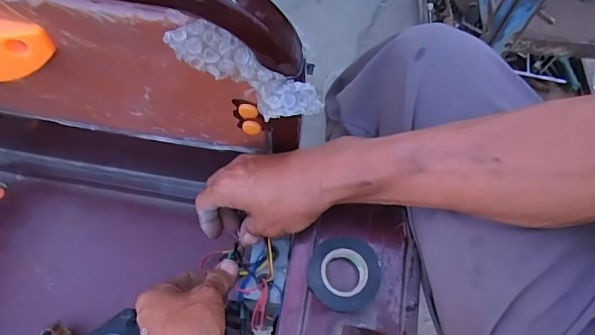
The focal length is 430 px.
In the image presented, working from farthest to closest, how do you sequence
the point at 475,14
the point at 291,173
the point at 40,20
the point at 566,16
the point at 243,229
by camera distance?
the point at 475,14 → the point at 566,16 → the point at 243,229 → the point at 291,173 → the point at 40,20

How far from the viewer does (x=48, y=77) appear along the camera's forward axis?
1.103 feet

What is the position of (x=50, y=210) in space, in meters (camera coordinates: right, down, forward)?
(-0.328, 0.058, 0.568)

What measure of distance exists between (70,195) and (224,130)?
0.320 meters

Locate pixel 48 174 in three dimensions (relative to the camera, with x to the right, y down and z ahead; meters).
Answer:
(-0.336, 0.009, 0.579)

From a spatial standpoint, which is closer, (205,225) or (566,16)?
(205,225)

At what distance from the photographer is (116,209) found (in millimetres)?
577

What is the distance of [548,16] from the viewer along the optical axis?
2.358 ft

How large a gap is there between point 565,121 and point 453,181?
0.086m

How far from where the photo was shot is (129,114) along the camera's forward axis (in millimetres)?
368

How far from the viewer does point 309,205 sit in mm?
337

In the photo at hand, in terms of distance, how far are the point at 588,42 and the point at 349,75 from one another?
0.419m

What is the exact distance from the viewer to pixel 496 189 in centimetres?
30.4

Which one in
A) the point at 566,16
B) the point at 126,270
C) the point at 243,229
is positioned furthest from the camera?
the point at 566,16

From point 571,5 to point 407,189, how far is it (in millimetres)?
676

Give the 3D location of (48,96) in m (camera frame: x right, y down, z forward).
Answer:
(-0.210, -0.060, 0.361)

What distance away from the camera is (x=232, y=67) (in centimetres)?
27.6

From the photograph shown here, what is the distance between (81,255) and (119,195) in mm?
89

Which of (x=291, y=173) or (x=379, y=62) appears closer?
(x=291, y=173)

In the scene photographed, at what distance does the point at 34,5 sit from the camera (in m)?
0.263

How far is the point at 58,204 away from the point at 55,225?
1.15 inches

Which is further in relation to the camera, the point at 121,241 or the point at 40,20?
the point at 121,241

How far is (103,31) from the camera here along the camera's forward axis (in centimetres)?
27.4
